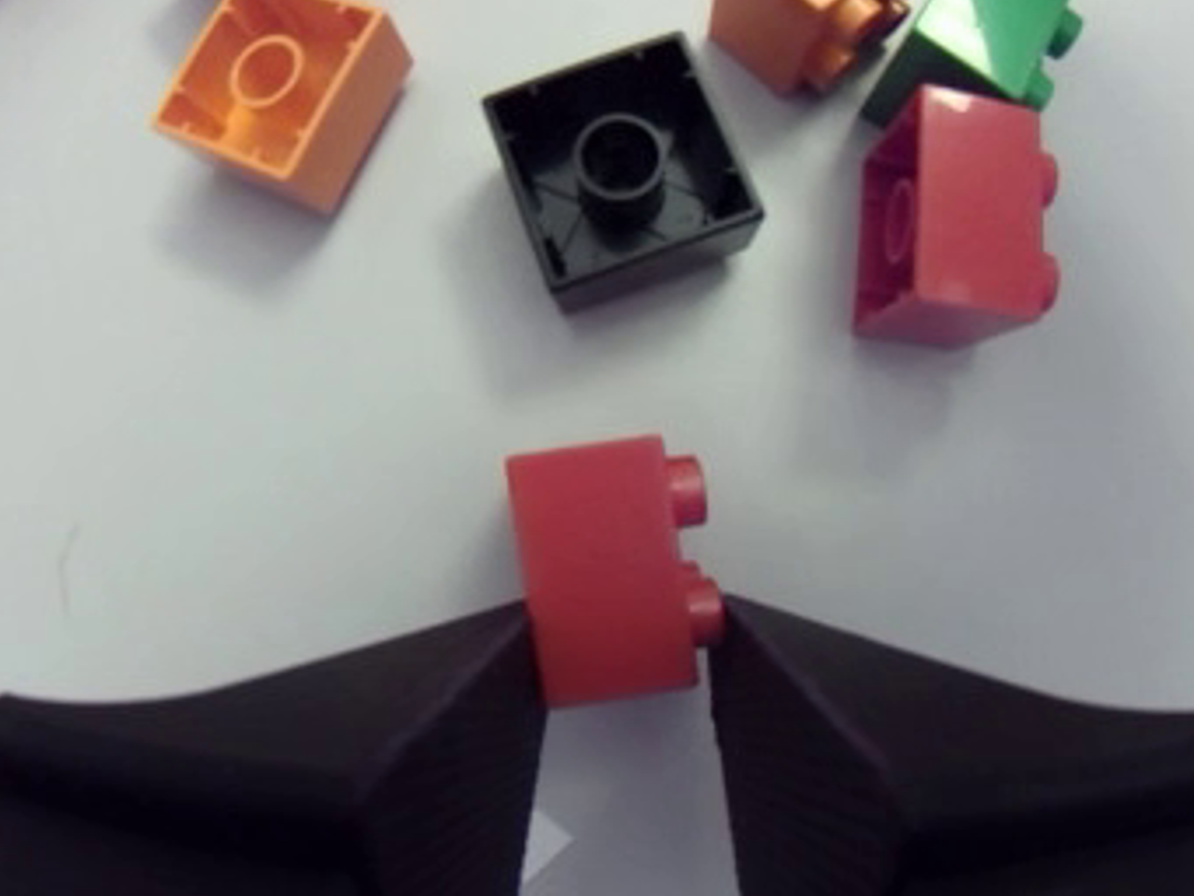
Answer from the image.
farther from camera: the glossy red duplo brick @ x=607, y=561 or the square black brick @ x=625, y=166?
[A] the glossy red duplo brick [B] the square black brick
B
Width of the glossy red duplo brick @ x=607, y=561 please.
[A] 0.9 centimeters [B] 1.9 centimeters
B
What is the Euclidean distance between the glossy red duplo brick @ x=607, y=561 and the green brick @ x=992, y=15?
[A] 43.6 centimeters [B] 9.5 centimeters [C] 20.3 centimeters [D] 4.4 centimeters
B
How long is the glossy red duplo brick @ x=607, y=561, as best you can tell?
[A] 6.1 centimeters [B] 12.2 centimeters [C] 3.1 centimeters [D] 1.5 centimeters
C
